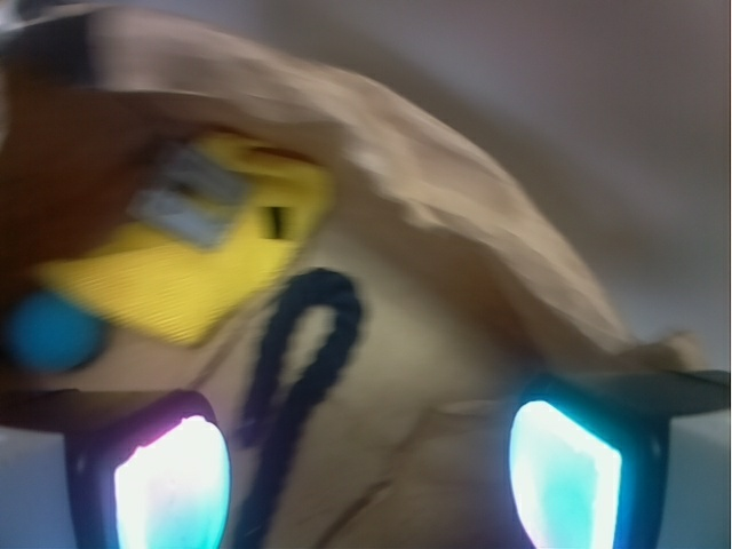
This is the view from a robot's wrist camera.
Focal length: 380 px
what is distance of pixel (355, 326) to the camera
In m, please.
0.186 metres
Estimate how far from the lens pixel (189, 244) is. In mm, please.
181 millimetres
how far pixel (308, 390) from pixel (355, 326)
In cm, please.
3.8 centimetres
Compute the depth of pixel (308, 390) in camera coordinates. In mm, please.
181 millimetres
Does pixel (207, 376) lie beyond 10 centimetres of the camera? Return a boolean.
True
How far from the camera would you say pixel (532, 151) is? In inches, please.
7.8 inches
